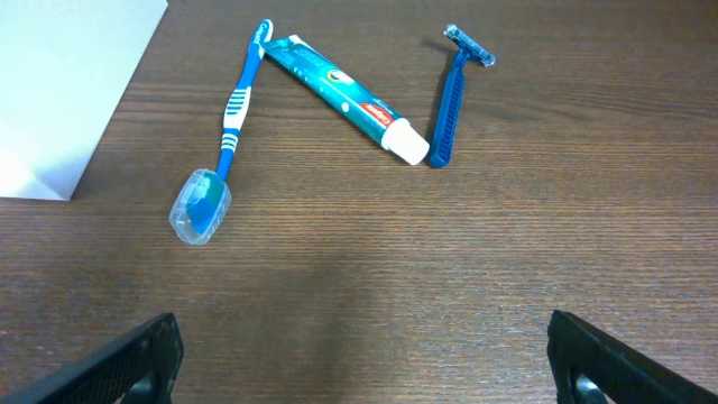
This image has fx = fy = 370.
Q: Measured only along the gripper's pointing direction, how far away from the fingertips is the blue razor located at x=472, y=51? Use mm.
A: The forward offset of the blue razor located at x=472, y=51 from the gripper's fingertips along the gripper's pointing direction is 219 millimetres.
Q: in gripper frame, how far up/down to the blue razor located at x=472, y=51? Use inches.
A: The TCP, moving up or down in the gripper's frame to center on the blue razor located at x=472, y=51, needs to go 2.4 inches up.
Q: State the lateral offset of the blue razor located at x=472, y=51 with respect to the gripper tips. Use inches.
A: The side-to-side move that centers the gripper on the blue razor located at x=472, y=51 is 3.4 inches right.
